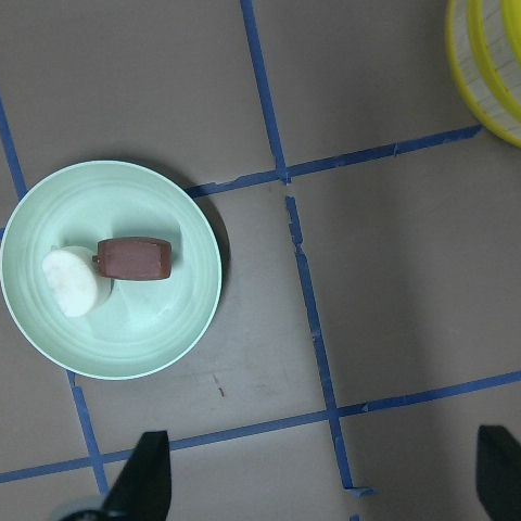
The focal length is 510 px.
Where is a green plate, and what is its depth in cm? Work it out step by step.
Position in the image: (149, 325)
Edge pixels: (0, 269), (220, 269)
Span in pixels = 220 - 0 = 220 px
Real span ≈ 19.8 cm
Depth = focal length · real span / span in pixels = 510 · 19.8 / 220 = 45.9 cm
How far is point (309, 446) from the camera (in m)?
0.52
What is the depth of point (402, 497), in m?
0.52
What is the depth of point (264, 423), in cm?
51.1
